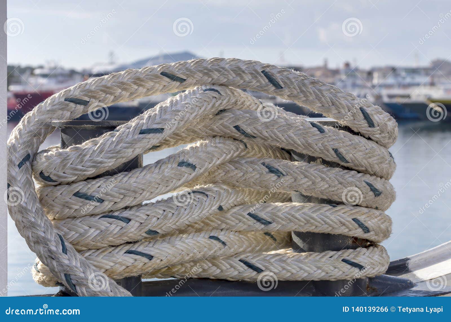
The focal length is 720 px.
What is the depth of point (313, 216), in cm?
123.1
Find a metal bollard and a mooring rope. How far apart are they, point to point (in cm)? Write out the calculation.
Metal bollard: pixel (326, 239), depth ~ 127.2 cm
Mooring rope: pixel (203, 177), depth ~ 127.7 cm
Offset in the image plane ~ 24.4 cm
Depth offset = 127.7 - 127.2 = 0.5 cm
Straight-line distance = sqrt(offset in the image plane**2 + depth offset**2) = sqrt(24.4**2 + 0.5**2) = 24.4 cm
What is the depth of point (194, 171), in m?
1.21
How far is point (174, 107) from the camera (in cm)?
119.3
